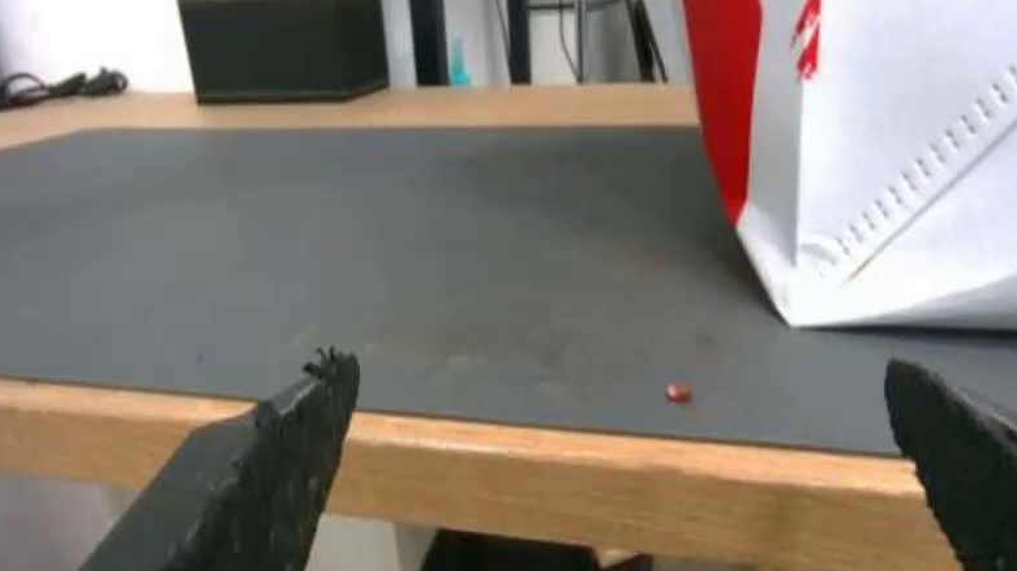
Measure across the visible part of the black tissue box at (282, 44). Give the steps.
Actual size ≈ 22.8 cm
Edge pixels: (186, 49), (383, 39)
Apparent size = √((383 − 186)² + (49 − 39)²) = 197 px
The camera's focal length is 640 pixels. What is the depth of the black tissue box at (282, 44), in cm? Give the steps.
Distance from the camera = focal length × actual size / apparent size = 640 × 22.8 / 197 = 74.1 cm
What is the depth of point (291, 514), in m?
0.10
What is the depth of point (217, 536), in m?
0.08
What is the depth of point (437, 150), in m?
0.52
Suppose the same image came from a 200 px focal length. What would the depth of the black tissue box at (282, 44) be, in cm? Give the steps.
Distance from the camera = focal length × actual size / apparent size = 200 × 22.8 / 197 = 23.1 cm
